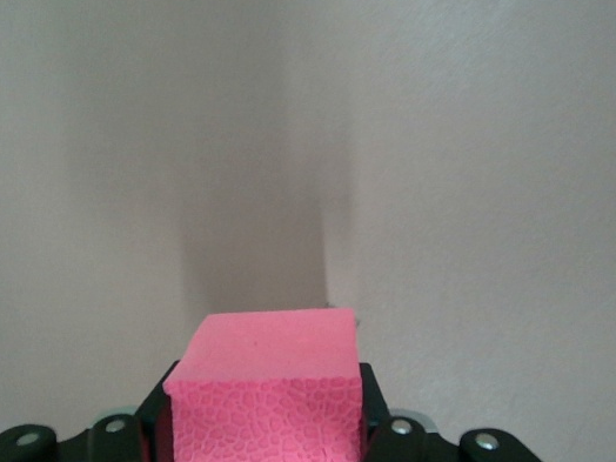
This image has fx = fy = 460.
<question>Give me the range from the camera to the surface at (57,206).
A: 452mm
B: 855mm
C: 1616mm
D: 239mm</question>
<answer>D</answer>
<question>Estimate the camera's range to the surface at (149,44).
A: 55mm
B: 230mm
C: 113mm</question>
<answer>B</answer>
<question>need distance the surface at (149,44) to the surface at (41,1)
A: 62mm
B: 26mm
C: 40mm
D: 95mm</question>
<answer>A</answer>
<question>Say the depth of the surface at (93,171).
A: 470mm
B: 237mm</question>
<answer>B</answer>
<question>For this image, determine the depth of the surface at (231,286).
A: 434mm
B: 130mm
C: 238mm
D: 794mm</question>
<answer>C</answer>
<question>How far is the surface at (213,107) from the surface at (231,286)?
A: 57mm
B: 35mm
C: 150mm
D: 92mm</question>
<answer>D</answer>
<question>Report the depth value at the surface at (41,1).
A: 826mm
B: 232mm
C: 1560mm
D: 438mm</question>
<answer>B</answer>
<question>I need the actual distance from the surface at (133,53) to the surface at (93,171), not the on-screen one.
A: 30mm
B: 64mm</question>
<answer>B</answer>
